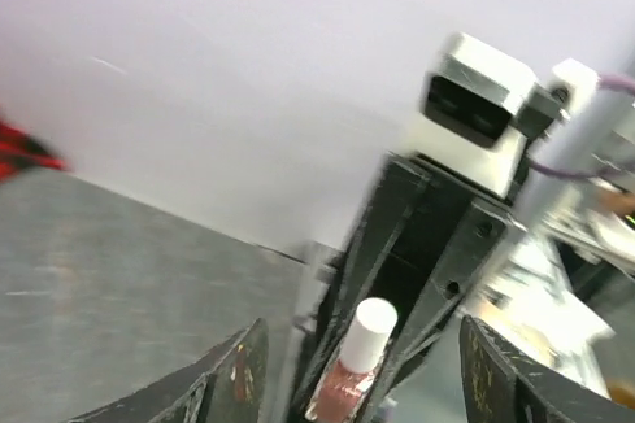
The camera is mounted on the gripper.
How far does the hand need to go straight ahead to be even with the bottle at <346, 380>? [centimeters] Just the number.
1.1
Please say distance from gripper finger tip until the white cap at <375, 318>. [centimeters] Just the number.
3.2
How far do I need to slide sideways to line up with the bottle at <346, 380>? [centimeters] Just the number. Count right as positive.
-0.8
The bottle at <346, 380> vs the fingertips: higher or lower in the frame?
lower
